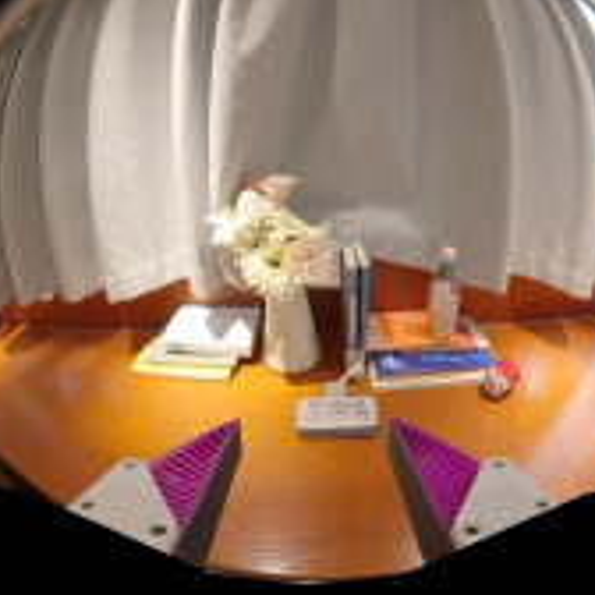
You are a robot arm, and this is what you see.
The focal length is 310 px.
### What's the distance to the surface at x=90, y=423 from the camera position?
around 519 mm

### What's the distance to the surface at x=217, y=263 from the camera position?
around 629 mm

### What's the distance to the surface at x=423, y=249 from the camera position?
around 665 mm

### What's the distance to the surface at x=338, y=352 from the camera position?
around 706 mm

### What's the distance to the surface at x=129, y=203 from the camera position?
around 599 mm

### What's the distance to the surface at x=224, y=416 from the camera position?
around 551 mm

